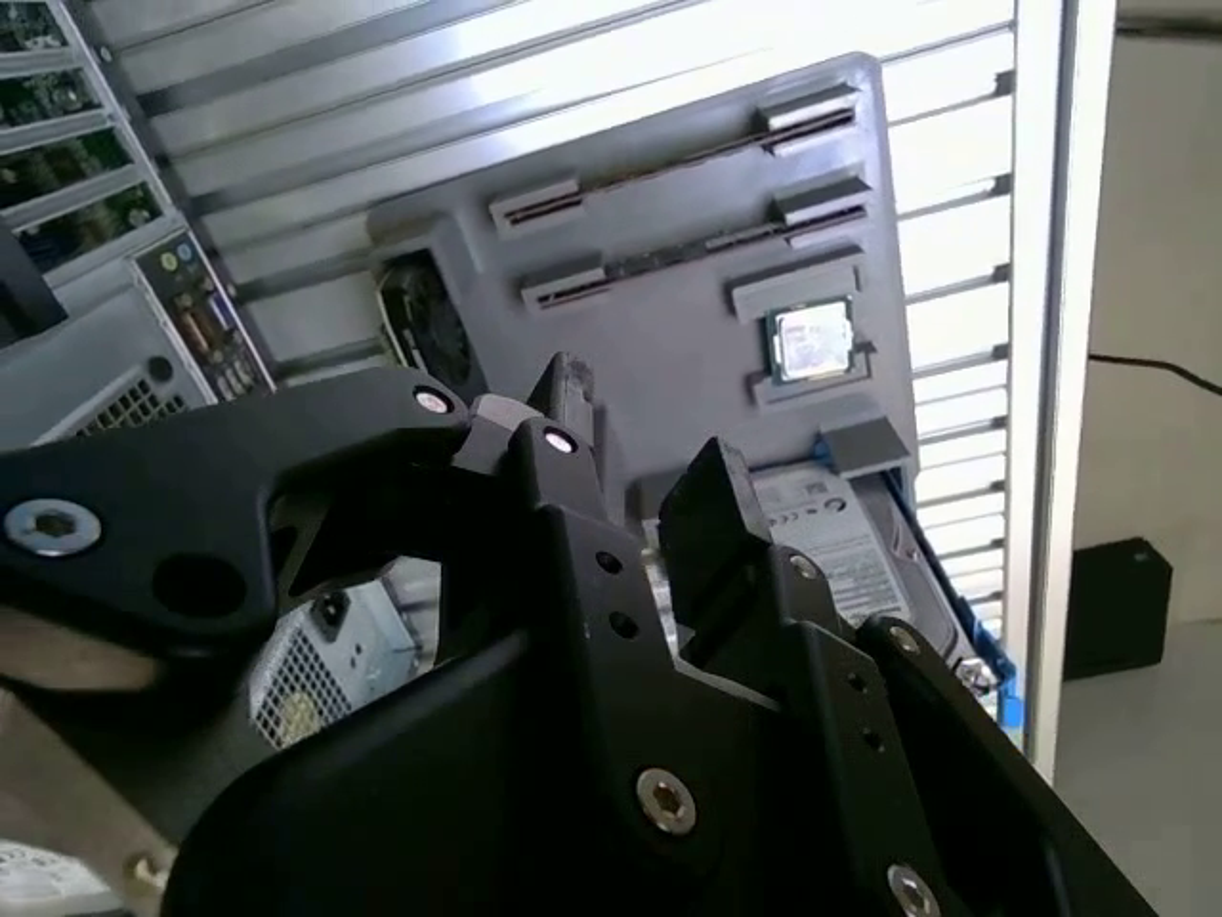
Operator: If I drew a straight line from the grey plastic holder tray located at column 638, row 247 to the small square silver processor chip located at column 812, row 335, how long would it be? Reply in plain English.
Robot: That's roughly 3.4in.
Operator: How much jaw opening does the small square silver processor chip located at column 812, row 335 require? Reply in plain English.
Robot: I'd estimate 1.3in.
